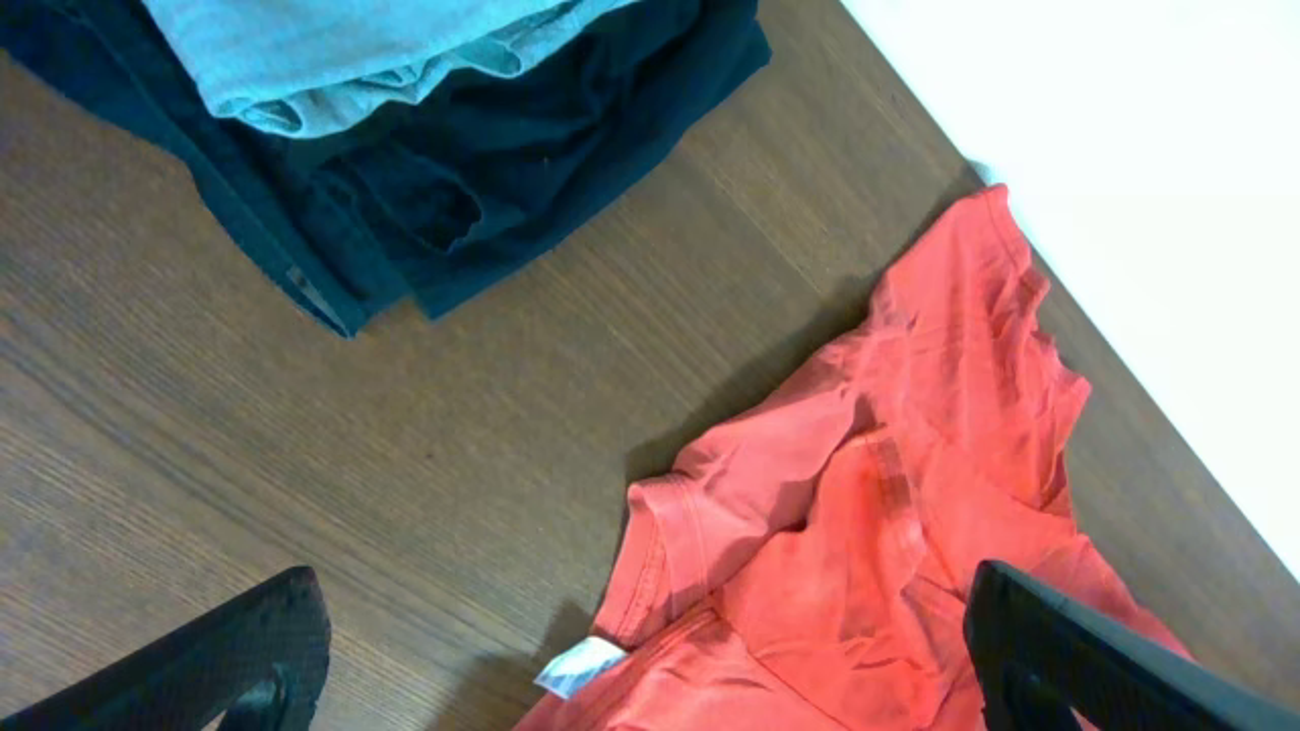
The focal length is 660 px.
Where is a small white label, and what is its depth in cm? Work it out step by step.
Pixel: (594, 656)
Endpoints: (547, 689), (607, 644)
Apparent size = sqrt((607 - 547)^2 + (689 - 644)^2) = 75 px
Physical size: about 3.5 cm
Distance = focal length * physical size / apparent size = 660 * 3.5 / 75 = 30.8 cm
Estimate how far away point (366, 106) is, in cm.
24.2
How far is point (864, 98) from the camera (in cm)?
39.7
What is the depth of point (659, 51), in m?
0.306
